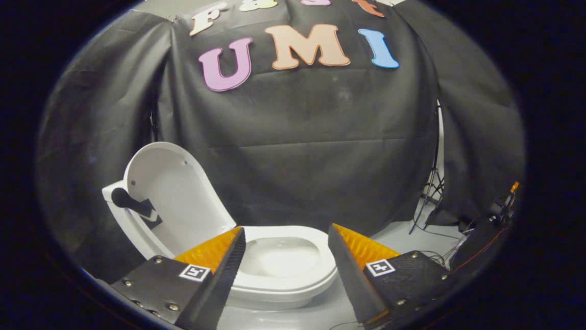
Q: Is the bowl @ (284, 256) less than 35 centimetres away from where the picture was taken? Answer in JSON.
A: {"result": false}
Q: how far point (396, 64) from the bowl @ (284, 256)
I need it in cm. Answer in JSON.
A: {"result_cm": 108.0}
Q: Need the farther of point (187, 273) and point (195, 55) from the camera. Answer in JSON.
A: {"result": "point (195, 55)"}
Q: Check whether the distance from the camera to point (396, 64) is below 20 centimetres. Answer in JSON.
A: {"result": false}
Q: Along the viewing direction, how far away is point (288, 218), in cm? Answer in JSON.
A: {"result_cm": 83.5}
